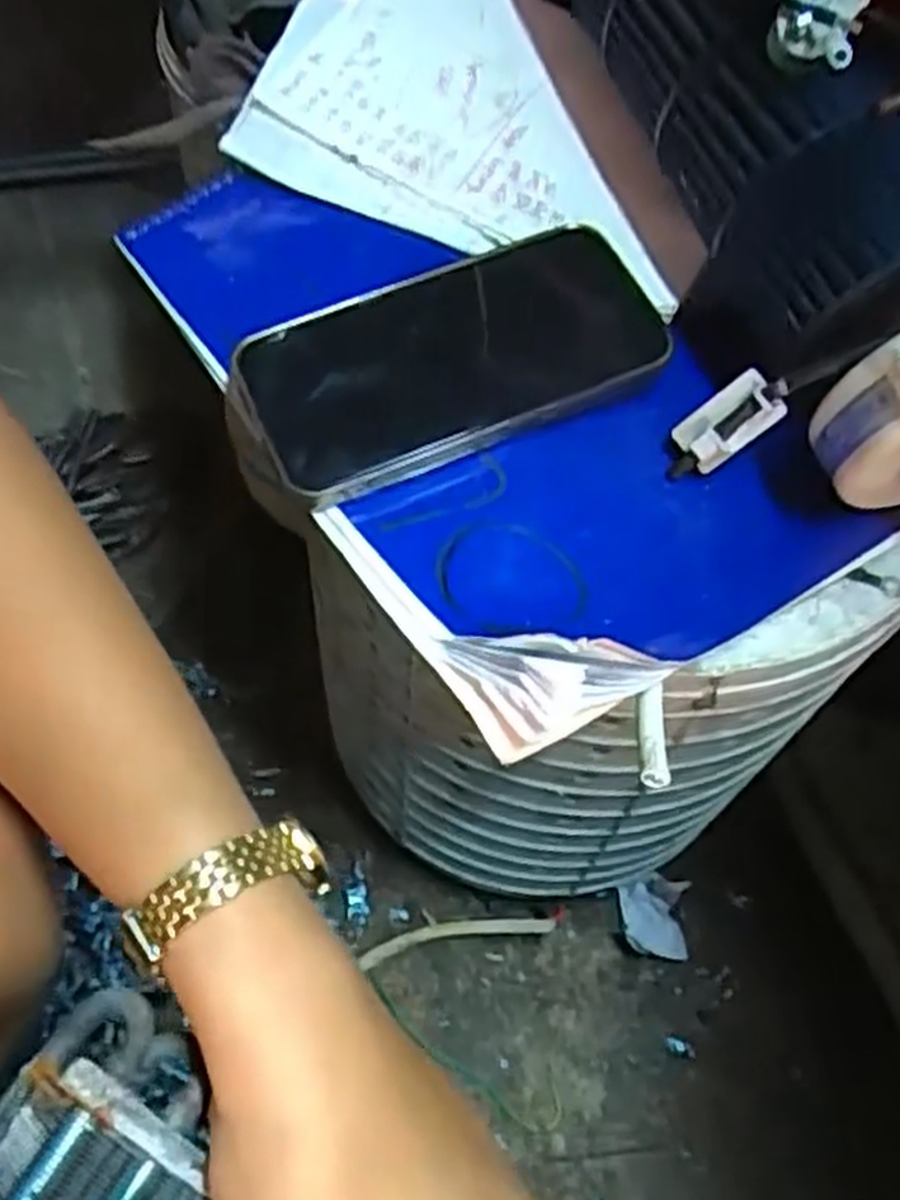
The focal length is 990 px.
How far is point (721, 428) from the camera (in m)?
0.359
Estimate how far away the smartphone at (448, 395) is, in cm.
38.4
